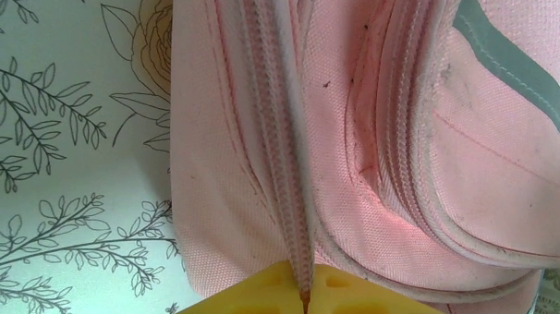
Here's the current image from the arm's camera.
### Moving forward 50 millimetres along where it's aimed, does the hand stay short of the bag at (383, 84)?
Nope

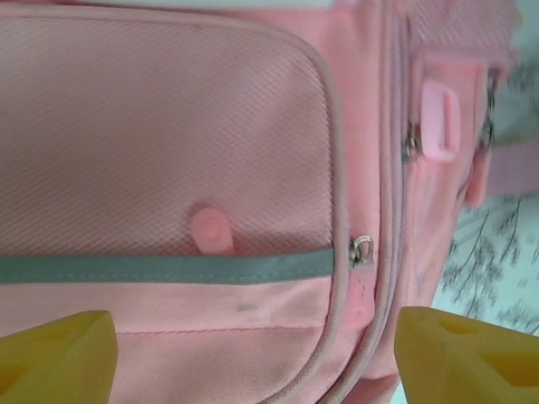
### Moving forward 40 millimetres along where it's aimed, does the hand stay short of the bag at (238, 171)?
Yep

